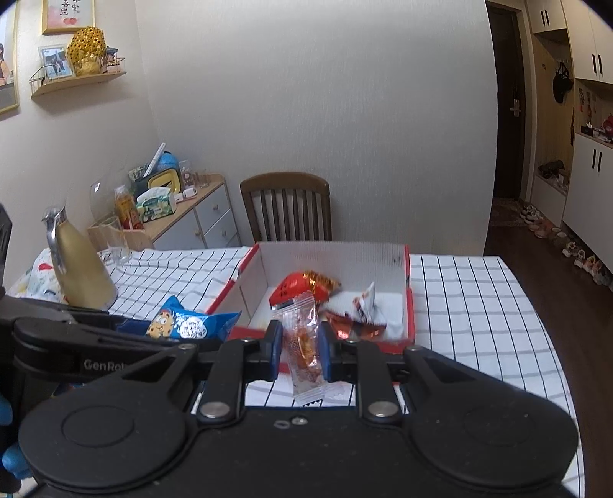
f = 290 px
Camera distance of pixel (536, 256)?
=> That's 62.9 in.
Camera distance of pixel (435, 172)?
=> That's 42.3 in.
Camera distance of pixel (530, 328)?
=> That's 14.2 in.
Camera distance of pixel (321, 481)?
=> That's 1.5 in.
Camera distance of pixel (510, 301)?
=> That's 16.7 in.
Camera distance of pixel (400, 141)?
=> That's 40.9 in.
